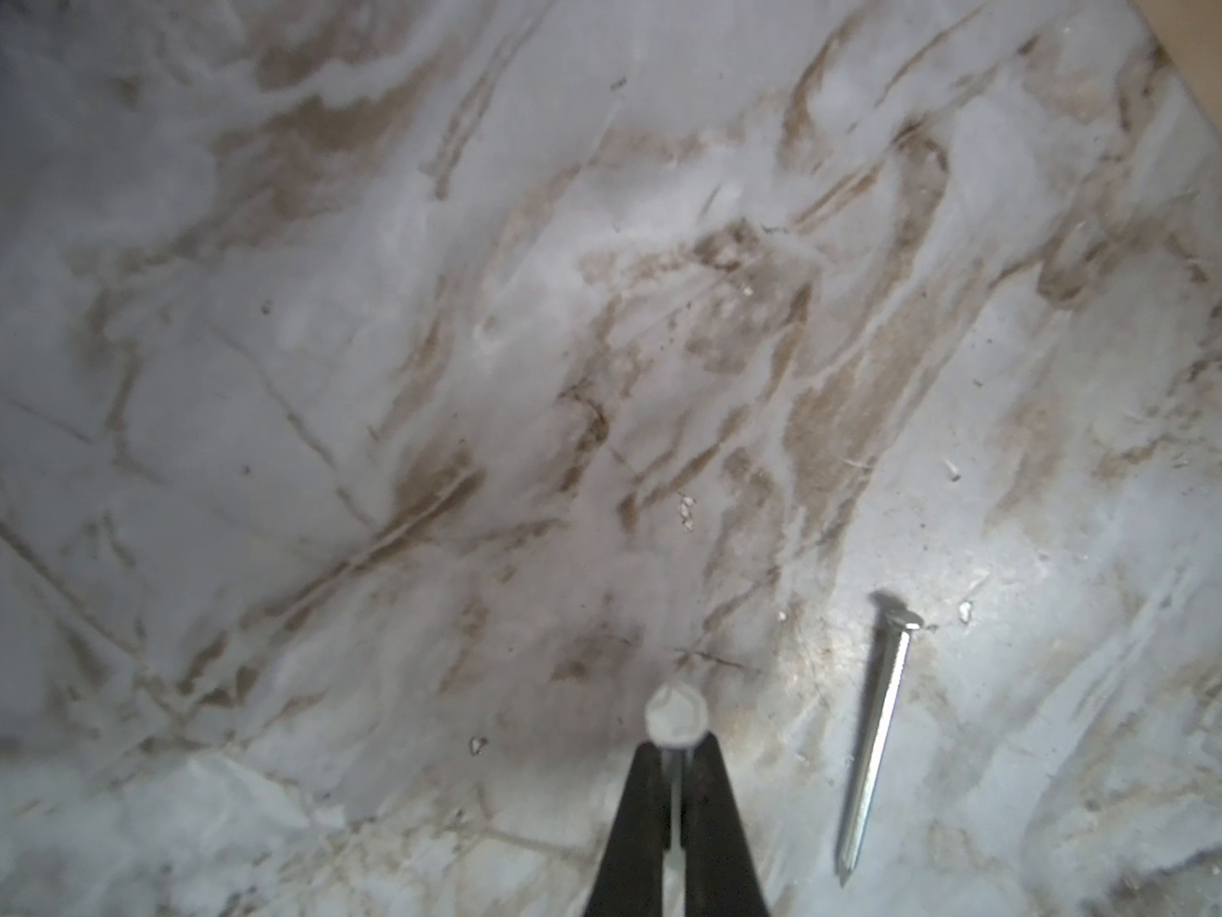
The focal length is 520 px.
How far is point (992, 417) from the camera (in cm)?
9.6
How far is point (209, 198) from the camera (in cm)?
9.1
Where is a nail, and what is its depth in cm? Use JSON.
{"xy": [902, 619], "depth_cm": 10.0}
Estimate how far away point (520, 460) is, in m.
0.098
